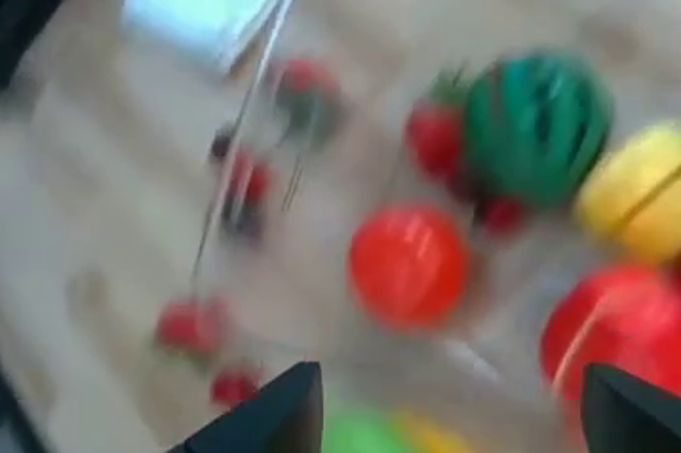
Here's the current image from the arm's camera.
Operator: How much space is there between your fingertips and the yellow fruit at (662,191), in m?
Robot: My estimate: 0.154 m.
